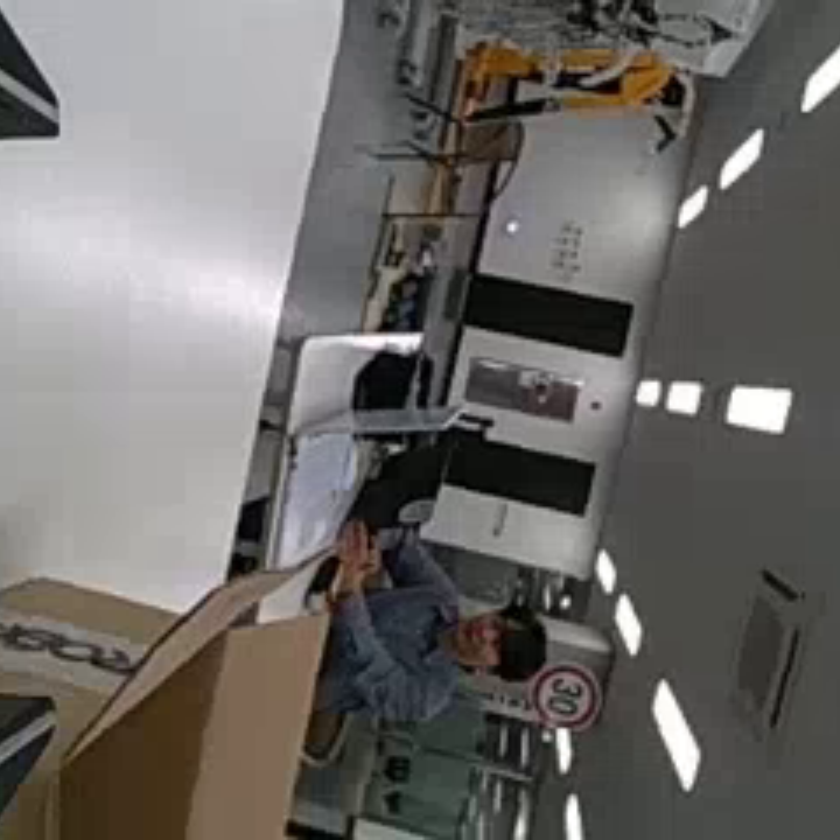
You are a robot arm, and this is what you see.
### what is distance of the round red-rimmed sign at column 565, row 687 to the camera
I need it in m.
4.886 metres

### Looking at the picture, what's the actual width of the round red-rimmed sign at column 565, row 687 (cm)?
42.9 centimetres

